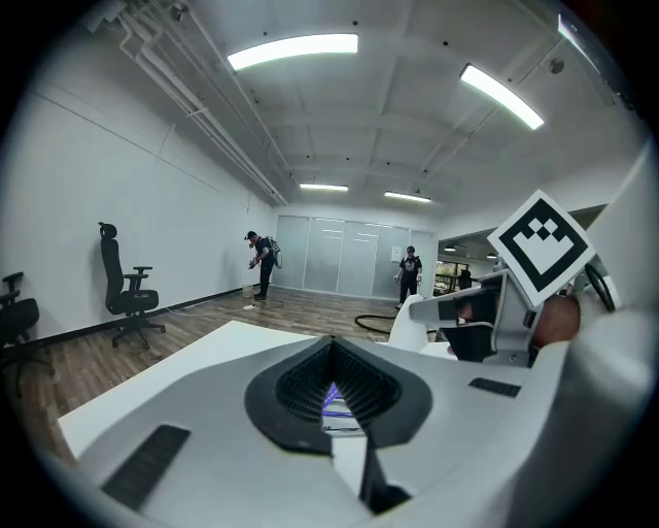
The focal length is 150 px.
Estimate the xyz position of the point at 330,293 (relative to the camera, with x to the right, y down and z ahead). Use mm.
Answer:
(-6, 907, 4622)

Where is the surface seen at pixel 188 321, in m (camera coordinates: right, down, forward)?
(-1.870, 0.769, 1.570)

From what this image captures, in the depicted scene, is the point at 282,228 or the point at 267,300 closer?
the point at 267,300

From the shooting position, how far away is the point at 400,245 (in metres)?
4.542

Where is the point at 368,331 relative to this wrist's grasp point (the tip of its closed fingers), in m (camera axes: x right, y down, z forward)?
(0.569, 0.987, 2.112)

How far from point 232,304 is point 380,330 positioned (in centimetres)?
259.4

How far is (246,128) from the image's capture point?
2.107 meters

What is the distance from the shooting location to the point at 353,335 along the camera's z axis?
6.660ft

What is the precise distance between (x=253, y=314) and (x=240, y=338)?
86.23 inches

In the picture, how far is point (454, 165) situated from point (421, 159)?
85.0cm

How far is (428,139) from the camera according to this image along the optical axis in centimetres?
236.6

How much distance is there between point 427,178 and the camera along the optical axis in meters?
3.199

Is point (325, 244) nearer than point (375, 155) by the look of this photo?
No

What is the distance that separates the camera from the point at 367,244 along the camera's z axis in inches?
180.74

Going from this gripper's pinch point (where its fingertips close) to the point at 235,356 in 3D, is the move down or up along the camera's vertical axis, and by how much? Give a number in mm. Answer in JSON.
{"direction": "down", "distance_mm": 188}

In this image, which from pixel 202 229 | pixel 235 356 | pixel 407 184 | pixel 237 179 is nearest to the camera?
pixel 235 356

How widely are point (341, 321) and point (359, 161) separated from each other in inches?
148.75

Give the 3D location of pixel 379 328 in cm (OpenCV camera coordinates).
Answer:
(80.1, 106.2, 236.3)

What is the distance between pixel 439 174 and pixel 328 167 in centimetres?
294.4

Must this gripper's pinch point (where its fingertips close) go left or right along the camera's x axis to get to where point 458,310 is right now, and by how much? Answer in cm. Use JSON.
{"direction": "right", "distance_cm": 11.1}

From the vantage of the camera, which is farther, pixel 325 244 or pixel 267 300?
pixel 325 244

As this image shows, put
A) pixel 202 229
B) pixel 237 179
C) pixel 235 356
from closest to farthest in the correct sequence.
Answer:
1. pixel 235 356
2. pixel 202 229
3. pixel 237 179

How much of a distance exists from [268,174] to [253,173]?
3.200 ft

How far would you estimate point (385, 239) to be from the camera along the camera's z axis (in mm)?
4568

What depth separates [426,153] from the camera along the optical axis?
2.748m

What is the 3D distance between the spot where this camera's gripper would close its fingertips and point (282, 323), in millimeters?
2310

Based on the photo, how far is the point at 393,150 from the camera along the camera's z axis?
2935 millimetres
